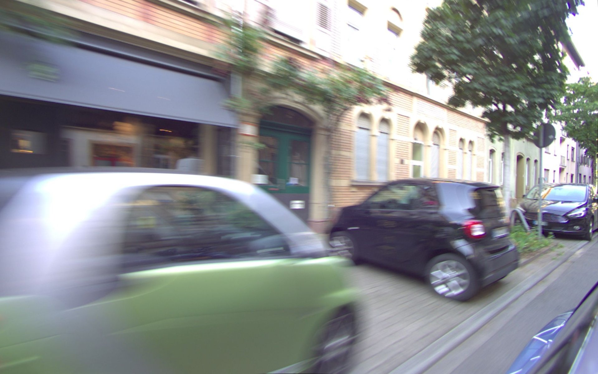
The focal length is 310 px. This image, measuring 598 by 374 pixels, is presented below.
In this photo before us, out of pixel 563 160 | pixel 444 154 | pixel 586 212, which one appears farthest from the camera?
pixel 563 160

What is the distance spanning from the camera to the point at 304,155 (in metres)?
8.90

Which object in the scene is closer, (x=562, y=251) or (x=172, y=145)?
(x=172, y=145)

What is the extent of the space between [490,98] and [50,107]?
28.2 ft

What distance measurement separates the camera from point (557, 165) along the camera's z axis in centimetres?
2693

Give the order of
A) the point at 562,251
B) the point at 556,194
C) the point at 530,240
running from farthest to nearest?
the point at 556,194, the point at 530,240, the point at 562,251

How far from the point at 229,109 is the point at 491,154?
1609cm

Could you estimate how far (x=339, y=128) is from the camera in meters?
8.63

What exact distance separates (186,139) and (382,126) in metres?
6.79

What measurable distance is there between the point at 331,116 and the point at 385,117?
2.81 meters

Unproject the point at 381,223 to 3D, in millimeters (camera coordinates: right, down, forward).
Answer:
(1311, 586, 4714)

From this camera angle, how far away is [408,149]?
447 inches

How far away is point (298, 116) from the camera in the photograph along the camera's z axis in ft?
29.9

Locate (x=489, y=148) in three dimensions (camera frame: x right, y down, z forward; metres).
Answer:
(10.44, -1.80, 16.62)

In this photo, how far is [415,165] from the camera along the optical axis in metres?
13.0

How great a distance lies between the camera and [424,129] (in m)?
12.5

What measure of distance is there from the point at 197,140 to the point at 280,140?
208 cm

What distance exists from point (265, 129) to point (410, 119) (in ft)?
21.2

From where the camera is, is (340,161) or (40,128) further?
(340,161)

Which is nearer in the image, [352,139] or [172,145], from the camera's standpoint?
[172,145]

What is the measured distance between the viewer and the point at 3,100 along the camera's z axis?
4840 mm

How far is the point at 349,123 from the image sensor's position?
9.21 metres

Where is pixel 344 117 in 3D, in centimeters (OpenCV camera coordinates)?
(146, -186, 909)
